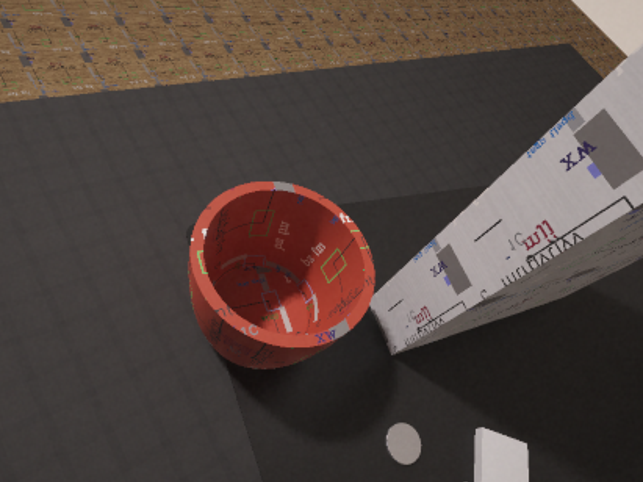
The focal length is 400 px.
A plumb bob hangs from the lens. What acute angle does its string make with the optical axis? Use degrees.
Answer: 39 deg
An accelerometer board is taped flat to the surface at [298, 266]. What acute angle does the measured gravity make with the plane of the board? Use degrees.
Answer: 13 deg
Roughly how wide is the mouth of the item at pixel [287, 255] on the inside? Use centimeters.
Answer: 7 centimeters
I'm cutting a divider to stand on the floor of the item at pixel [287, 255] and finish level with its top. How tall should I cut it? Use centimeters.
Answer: 6 centimeters
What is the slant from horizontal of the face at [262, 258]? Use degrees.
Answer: 75 deg
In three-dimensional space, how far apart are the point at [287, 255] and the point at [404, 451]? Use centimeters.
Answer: 12 centimeters
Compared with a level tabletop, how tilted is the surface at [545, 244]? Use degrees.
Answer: 90 deg
